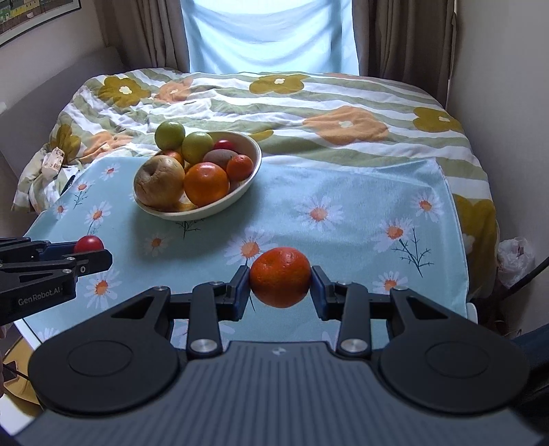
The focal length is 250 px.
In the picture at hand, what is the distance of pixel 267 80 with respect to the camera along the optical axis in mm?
1131

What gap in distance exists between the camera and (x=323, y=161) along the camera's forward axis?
2.287 feet

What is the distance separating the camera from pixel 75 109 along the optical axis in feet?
3.124

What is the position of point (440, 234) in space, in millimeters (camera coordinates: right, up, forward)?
(209, -30, 281)

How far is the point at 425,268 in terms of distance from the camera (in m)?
0.254

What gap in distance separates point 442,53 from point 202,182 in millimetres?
1413

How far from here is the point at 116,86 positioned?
3.626 ft

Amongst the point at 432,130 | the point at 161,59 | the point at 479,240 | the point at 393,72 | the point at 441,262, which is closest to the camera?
the point at 441,262

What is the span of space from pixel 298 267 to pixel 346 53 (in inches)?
64.22

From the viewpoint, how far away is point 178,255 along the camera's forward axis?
11.83 inches

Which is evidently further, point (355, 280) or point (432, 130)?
point (432, 130)

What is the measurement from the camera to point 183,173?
328mm

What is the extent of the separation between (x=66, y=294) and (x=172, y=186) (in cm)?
21.4

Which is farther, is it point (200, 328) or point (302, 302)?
point (302, 302)

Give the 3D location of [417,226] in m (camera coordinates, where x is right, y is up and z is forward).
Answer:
(0.180, -0.020, 0.295)

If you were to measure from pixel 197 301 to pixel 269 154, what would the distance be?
67.4cm

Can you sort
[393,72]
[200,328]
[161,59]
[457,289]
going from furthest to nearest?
[161,59] → [393,72] → [457,289] → [200,328]

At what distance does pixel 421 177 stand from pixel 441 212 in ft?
0.259

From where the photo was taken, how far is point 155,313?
7.2cm

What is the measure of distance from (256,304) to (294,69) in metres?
1.582

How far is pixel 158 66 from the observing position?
1445mm

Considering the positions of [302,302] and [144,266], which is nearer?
[302,302]

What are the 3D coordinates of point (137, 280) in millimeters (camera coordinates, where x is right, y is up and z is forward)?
(-176, -87, 278)
